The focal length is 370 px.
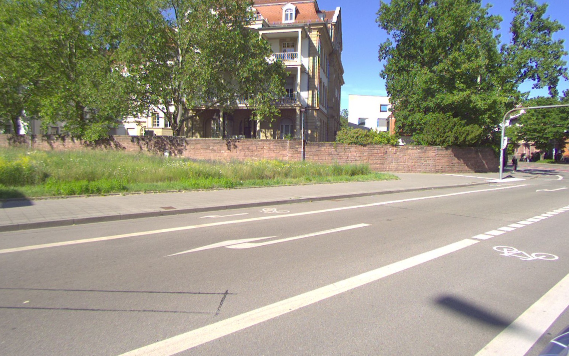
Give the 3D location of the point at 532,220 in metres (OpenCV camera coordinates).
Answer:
(6.15, 0.99, 9.58)

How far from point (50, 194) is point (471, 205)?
12897 mm

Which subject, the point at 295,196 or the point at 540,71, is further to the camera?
the point at 540,71

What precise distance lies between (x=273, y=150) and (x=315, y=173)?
419 inches

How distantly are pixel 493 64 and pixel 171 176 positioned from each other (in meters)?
33.0

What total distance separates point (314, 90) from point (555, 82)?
21.7 metres

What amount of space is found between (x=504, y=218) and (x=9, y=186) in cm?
1326

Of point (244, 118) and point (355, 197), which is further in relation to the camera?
point (244, 118)

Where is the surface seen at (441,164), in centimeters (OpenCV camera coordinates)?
(1352, -118, 3268)

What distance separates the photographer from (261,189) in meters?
14.1

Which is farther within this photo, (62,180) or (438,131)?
(438,131)

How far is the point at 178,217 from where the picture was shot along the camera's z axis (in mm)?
8872

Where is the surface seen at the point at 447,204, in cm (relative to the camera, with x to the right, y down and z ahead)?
(518, 81, 1217)

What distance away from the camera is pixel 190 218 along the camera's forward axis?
29.0ft

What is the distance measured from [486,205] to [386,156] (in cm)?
1874

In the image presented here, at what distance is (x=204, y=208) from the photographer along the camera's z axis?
10068mm

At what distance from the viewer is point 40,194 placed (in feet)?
32.7

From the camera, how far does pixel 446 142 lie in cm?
3256

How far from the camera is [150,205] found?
31.7 ft

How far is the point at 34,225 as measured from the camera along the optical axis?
7348mm

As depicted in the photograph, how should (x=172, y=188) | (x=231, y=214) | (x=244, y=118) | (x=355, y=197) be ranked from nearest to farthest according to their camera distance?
(x=231, y=214), (x=172, y=188), (x=355, y=197), (x=244, y=118)

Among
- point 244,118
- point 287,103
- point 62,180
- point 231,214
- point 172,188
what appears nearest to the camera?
point 231,214

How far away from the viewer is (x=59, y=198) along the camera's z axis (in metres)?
10.0
